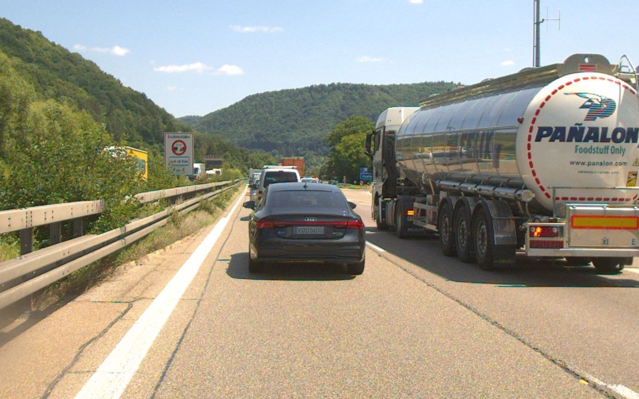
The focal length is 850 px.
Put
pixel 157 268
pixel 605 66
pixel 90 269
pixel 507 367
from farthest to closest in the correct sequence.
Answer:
pixel 157 268 > pixel 605 66 > pixel 90 269 > pixel 507 367

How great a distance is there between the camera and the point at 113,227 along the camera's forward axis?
12383 millimetres

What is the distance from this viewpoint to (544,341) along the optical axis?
27.2 ft

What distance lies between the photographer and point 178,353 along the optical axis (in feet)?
24.4

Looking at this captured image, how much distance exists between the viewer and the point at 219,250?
59.0ft

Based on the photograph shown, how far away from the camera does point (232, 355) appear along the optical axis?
24.3ft

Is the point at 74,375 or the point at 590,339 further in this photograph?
the point at 590,339

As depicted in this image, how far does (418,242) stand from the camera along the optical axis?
21.1 m

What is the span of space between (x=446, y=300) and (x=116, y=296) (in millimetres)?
4224

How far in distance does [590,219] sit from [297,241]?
13.8ft

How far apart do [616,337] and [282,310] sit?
12.0 feet

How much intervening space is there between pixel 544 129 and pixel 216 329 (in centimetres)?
638

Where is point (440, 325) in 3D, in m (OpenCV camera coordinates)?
(1.28, 1.26, 9.06)

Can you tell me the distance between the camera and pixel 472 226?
15686mm

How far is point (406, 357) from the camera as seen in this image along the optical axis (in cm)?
749

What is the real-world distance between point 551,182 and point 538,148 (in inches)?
20.5

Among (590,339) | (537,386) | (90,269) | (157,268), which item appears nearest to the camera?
(537,386)

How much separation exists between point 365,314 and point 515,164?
16.5 feet

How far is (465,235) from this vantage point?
16054 millimetres

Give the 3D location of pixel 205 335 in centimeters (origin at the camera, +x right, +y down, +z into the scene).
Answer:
(-111, 127, 827)

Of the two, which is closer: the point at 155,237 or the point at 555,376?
the point at 555,376

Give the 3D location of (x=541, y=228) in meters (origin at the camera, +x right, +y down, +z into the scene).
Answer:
(3.14, 0.39, 12.18)

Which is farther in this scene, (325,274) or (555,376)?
(325,274)
